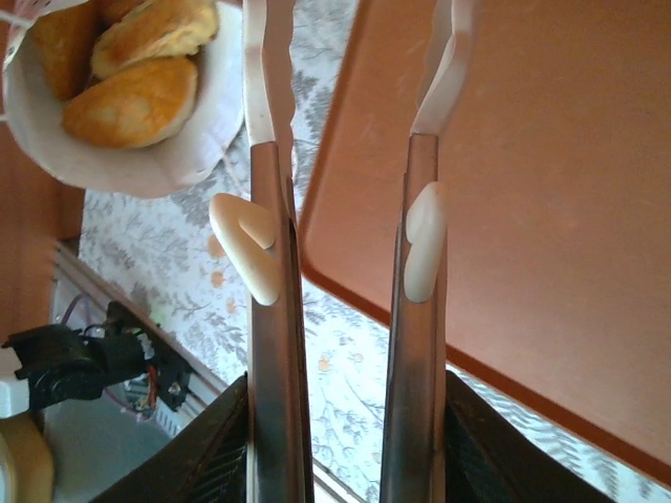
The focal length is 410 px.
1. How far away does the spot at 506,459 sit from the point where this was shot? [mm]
57 millimetres.
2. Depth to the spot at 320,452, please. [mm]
395 millimetres.
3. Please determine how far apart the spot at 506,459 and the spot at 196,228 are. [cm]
48 centimetres.
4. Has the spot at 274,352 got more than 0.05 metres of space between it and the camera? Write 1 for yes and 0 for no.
1
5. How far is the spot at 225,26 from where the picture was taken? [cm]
42 centimetres.
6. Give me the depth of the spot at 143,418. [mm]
575 millimetres.
